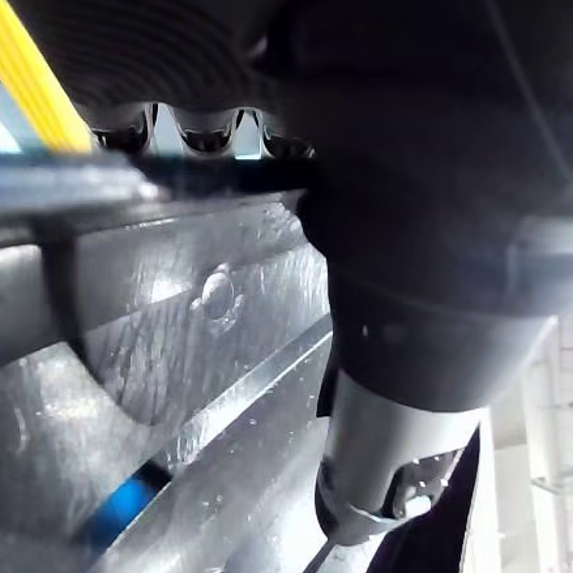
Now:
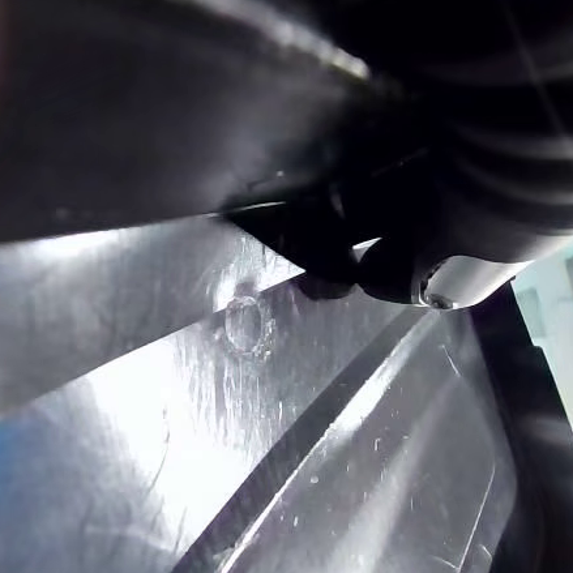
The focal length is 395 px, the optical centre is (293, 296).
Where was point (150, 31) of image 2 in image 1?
on the gripper
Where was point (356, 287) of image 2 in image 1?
out of view
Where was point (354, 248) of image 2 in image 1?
out of view
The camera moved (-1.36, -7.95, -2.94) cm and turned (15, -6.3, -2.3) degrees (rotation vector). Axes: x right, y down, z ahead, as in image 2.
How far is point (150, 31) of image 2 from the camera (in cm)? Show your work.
Match in image 1: it moves with the camera, so can't triangulate
Depth ≈ 4.0 cm
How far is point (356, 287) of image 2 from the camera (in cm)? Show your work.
Match in image 1: out of view, so can't triangulate
Depth ≈ 13.2 cm
